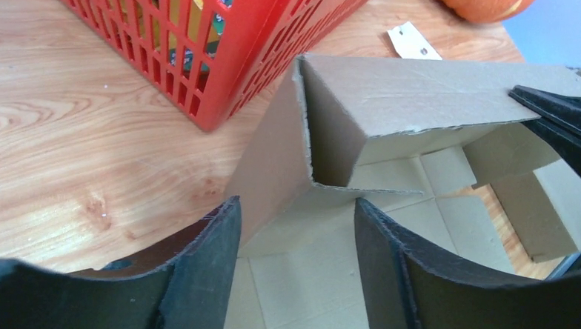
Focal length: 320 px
Tell me if the surface at (166, 48) is beyond 9 centimetres from the camera. Answer: yes
In three-dimensional space, how far apart are the surface at (134, 101) and the surface at (413, 247)? Answer in centimetres. Don't use digits. Answer: twenty-nine centimetres
Identify whichever of the surface at (37, 54) and the surface at (58, 236) lies farther from the camera. Answer: the surface at (37, 54)
What is the distance between the camera and the surface at (413, 247)? Answer in centimetres. Don't use digits. Answer: nine centimetres
How far is the surface at (134, 101) from where the picture was taken? Answer in centimetres. Don't use digits. Answer: thirty centimetres
Determine whether the surface at (479, 25) is positioned farther from the camera than the surface at (464, 65). Answer: yes
Estimate the distance that separates the surface at (58, 236) and the surface at (464, 65). Answer in centimetres. Don't use digits. Answer: thirty-one centimetres
